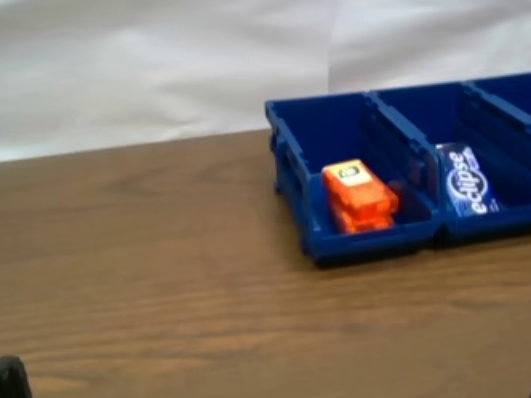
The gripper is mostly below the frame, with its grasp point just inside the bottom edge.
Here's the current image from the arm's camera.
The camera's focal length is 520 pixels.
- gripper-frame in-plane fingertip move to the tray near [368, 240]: 2.2 inches to the right, 4.7 inches down
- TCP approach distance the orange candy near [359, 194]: 11.6 inches
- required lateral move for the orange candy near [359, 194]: right
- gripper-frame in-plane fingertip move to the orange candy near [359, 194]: 2.0 inches to the right, 3.9 inches down
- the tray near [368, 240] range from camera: 15.0 inches
